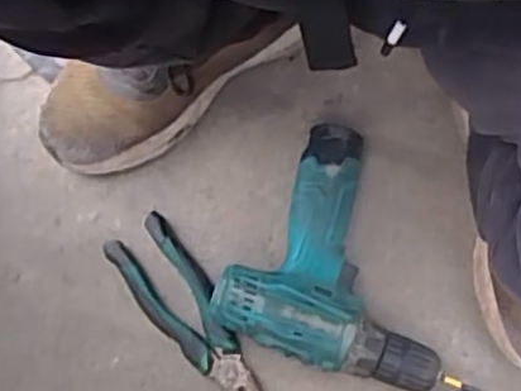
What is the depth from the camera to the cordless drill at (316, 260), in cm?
63.4
